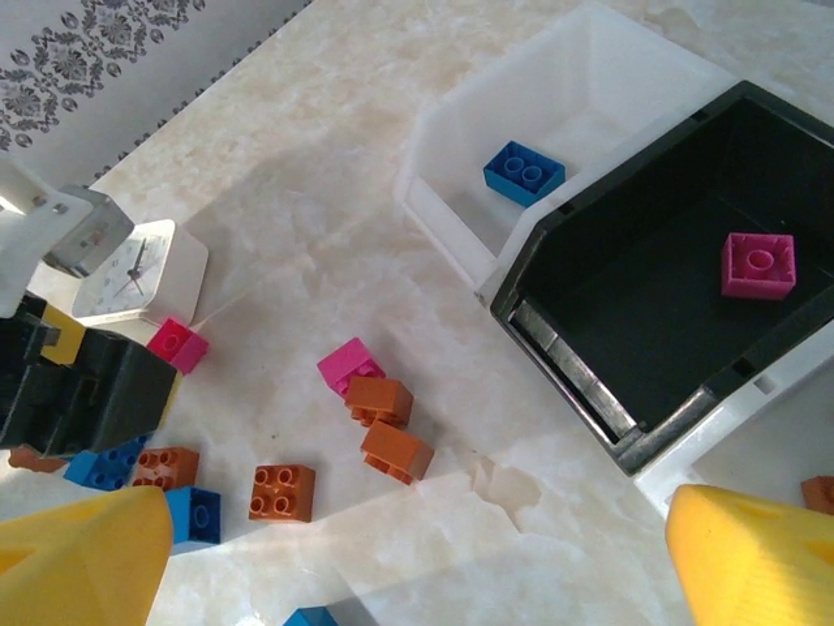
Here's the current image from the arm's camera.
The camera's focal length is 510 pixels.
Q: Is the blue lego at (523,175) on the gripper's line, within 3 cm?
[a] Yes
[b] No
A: [b] No
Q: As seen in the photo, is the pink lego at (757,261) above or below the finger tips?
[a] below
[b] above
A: [b] above
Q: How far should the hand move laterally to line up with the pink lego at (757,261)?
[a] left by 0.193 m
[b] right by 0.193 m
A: [b] right by 0.193 m
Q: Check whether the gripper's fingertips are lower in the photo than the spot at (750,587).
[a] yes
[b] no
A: [b] no
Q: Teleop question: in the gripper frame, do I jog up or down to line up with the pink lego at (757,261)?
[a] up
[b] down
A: [b] down
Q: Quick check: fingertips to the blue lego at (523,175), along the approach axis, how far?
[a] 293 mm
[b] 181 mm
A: [a] 293 mm
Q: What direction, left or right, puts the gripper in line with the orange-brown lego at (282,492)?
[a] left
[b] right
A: [a] left
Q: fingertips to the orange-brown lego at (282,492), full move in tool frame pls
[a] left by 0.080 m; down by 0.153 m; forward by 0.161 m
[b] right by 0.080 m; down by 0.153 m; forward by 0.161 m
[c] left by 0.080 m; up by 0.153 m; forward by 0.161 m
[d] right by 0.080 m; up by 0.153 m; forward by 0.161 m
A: [a] left by 0.080 m; down by 0.153 m; forward by 0.161 m
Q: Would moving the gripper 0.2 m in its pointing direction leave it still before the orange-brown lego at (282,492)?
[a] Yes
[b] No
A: [b] No
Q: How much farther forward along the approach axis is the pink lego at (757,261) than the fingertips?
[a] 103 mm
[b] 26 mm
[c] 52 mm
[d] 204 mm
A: [d] 204 mm
